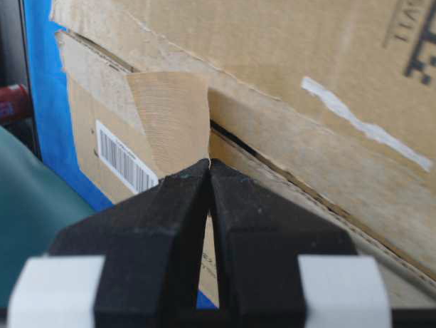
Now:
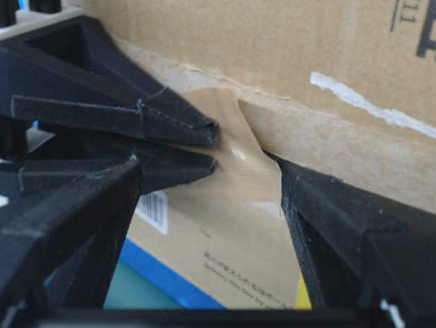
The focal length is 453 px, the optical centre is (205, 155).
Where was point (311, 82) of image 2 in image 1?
[303, 86]
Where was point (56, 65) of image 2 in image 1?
moved
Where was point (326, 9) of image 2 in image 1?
[327, 17]
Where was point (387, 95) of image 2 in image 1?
[371, 110]
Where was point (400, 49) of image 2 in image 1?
[388, 66]
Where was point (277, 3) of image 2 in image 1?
[282, 4]
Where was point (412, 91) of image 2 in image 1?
[394, 109]
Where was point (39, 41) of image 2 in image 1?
moved
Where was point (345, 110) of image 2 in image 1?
[330, 119]
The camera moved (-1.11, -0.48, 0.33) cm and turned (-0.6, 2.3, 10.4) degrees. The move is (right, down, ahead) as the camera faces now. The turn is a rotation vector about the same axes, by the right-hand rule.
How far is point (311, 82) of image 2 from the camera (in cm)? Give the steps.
Match in image 1: (303, 86)
Lens distortion: small
Without the rotation = (303, 86) rotated by (0.6, -2.3, -10.4) degrees = (270, 67)
Shift in x = 270 - 311 = -41 px
Pixels from centre = 270 - 205 = 65 px
Depth = (focal length · move right - pixels from centre · move ahead) / shift = (453 · (-1.11) - 65 · 0.33) / (-41) = (-502.83 - 21.45) / (-41) = -524.28 / (-41) = 12.8 cm
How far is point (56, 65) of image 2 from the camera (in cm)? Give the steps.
Match in image 1: it moved, so can't triangulate
Depth ≈ 14.0 cm
